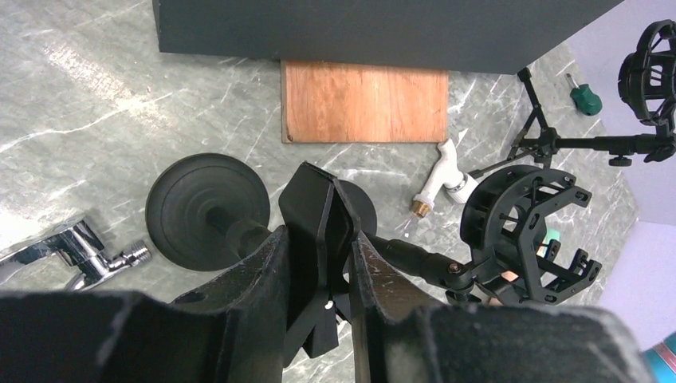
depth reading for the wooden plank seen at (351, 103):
37.0 cm
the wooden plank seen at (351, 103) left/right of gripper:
right
